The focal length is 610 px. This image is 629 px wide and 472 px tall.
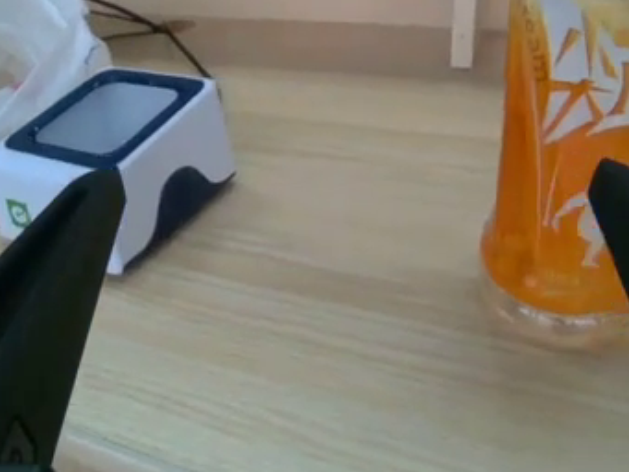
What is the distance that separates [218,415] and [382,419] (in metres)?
0.067

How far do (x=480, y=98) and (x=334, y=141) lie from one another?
0.121 m

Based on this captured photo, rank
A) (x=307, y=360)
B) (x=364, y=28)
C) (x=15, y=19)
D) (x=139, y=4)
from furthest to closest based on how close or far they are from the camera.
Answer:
(x=139, y=4)
(x=364, y=28)
(x=15, y=19)
(x=307, y=360)

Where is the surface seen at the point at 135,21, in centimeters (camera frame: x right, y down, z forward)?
(-20.9, -25.1, 69.6)

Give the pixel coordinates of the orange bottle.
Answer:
[596, 152]

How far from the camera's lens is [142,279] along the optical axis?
322 mm

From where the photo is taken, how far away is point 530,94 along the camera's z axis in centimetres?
20.3

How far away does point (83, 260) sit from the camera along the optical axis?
10.1cm

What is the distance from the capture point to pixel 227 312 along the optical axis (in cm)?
29.6

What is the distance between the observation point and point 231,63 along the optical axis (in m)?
0.562

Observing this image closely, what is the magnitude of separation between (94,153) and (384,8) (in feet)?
1.301

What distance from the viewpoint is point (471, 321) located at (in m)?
0.276

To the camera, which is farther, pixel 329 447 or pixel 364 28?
pixel 364 28

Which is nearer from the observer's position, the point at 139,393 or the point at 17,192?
the point at 139,393

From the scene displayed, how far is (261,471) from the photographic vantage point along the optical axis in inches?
9.09

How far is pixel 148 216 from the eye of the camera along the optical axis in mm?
319

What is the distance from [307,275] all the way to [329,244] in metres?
0.026

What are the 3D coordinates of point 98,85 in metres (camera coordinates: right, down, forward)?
(-0.133, -0.092, 0.368)
